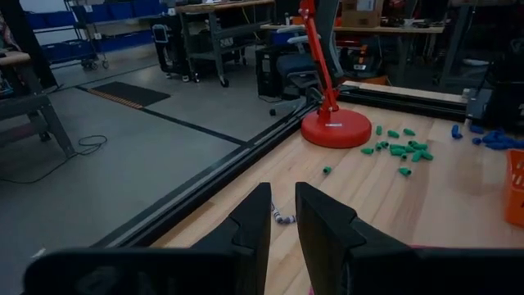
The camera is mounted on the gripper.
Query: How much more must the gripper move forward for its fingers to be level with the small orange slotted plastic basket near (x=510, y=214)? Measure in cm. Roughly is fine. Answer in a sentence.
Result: Moving straight along its axis, the tool tip reaches the level of the small orange slotted plastic basket near (x=510, y=214) after 20 cm.
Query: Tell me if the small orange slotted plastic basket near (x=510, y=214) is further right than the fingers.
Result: yes
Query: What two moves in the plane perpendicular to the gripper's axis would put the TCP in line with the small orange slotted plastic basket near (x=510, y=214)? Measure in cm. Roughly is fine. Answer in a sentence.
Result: Aligning the claw with the small orange slotted plastic basket near (x=510, y=214) in the gripper's frame takes 31 cm right and 14 cm down.
